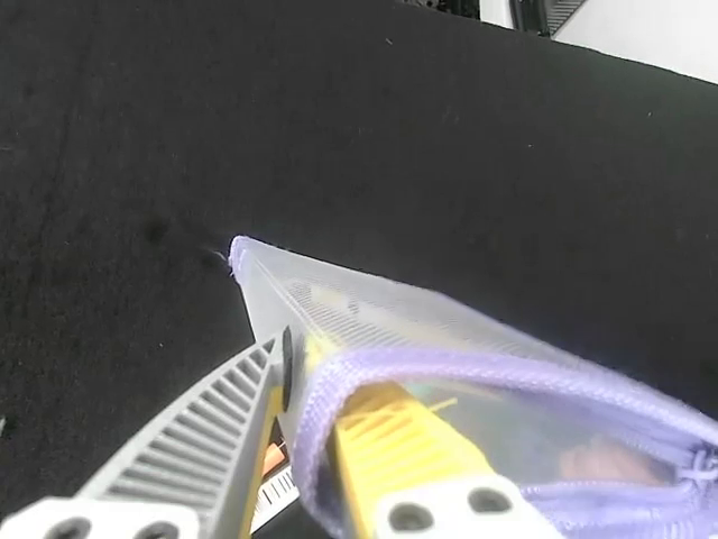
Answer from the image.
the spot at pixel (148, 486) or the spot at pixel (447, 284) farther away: The spot at pixel (447, 284)
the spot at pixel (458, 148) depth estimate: 38 cm
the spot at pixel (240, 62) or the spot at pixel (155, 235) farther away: The spot at pixel (240, 62)
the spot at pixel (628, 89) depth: 44 cm
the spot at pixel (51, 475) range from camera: 26 cm
